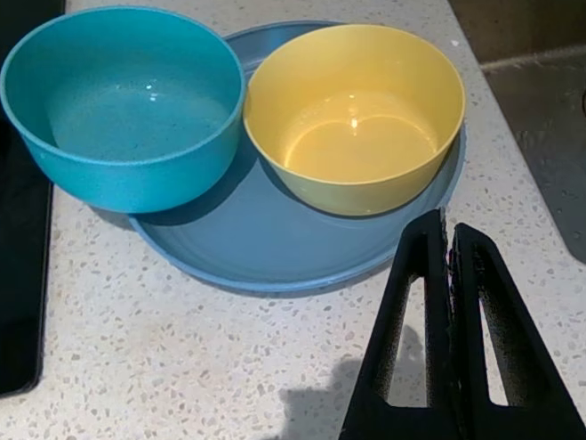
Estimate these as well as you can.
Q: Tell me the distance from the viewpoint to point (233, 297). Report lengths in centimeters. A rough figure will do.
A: 31 centimeters.
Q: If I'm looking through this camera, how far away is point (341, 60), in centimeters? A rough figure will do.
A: 36 centimeters.
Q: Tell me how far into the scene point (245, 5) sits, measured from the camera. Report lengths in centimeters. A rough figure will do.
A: 46 centimeters.
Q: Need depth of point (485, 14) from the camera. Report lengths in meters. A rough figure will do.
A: 0.61 meters.
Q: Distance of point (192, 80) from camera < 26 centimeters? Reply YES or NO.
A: NO.
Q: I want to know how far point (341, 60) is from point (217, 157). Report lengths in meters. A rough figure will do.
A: 0.11 meters.
